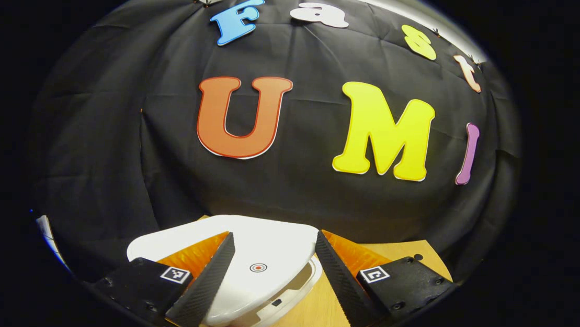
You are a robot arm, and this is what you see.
- Quick one: depth of the point at [212, 84]?
Options: 20.8 centimetres | 9.6 centimetres | 4.4 centimetres | 45.3 centimetres
- 45.3 centimetres
- Give me the range from the camera to the point at [367, 220].
Options: 25.6 centimetres | 48.2 centimetres
- 48.2 centimetres
- If I'm looking through this camera, how far away is the point at [364, 143]?
Options: 65.8 centimetres | 42.5 centimetres
- 42.5 centimetres
